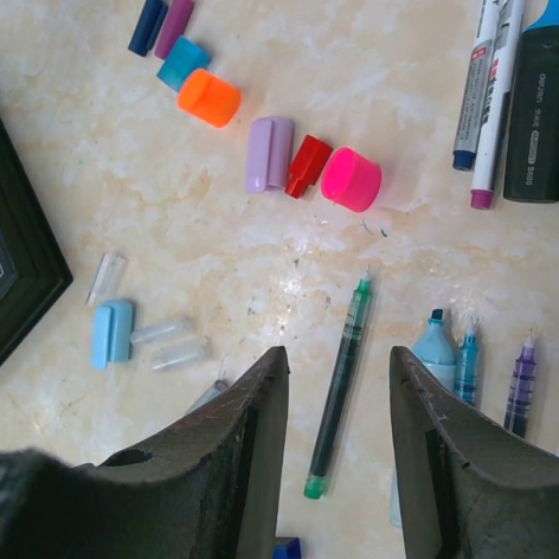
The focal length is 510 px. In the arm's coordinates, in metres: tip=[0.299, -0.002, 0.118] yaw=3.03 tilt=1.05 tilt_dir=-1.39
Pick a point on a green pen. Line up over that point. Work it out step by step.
Green pen: pixel (316, 486)
Going straight down, the gripper lands at: (435, 354)
Error right in the image ≈ -0.066 m
Error up in the image ≈ -0.068 m
Image right, in the arm's axes = (cos(yaw), sin(yaw)) = (cos(3.03), sin(3.03)) = (-0.994, 0.111)
Image up, in the arm's axes = (-sin(yaw), cos(yaw)) = (-0.111, -0.994)
Move = error right * image right + error up * image up = -0.066 * (-0.994, 0.111) + (-0.068) * (-0.111, -0.994) = (0.073, 0.060) m
Goal = tip + move = (0.299, -0.002) + (0.073, 0.060) = (0.372, 0.058) m
Length of the move = sqrt(0.073^2 + 0.060^2) = 0.094 m
Lined up before moving (within 0.02 m)? 0.094 >= 0.02, so no
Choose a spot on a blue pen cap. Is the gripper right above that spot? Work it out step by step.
Blue pen cap: pixel (187, 58)
Going straight down, the gripper lands at: (435, 354)
Error right in the image ≈ -0.154 m
Error up in the image ≈ 0.180 m
Image right, in the arm's axes = (cos(yaw), sin(yaw)) = (cos(3.03), sin(3.03)) = (-0.994, 0.111)
Image up, in the arm's axes = (-sin(yaw), cos(yaw)) = (-0.111, -0.994)
Move = error right * image right + error up * image up = -0.154 * (-0.994, 0.111) + 0.180 * (-0.111, -0.994) = (0.133, -0.196) m
Goal = tip + move = (0.299, -0.002) + (0.133, -0.196) = (0.432, -0.198) m
Length of the move = sqrt(0.133^2 + (-0.196)^2) = 0.237 m
Lined up (within 0.02 m)? 0.237 >= 0.02, so no
